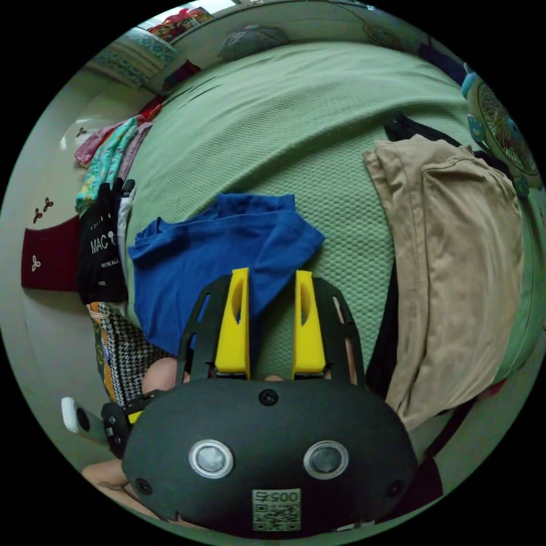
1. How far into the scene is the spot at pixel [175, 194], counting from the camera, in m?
0.287
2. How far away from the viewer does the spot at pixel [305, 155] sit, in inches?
7.4
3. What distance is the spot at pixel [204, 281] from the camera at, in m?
0.241
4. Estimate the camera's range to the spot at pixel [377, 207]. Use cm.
15.8
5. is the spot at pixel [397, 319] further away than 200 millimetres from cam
nope
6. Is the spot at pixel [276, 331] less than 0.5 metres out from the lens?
yep
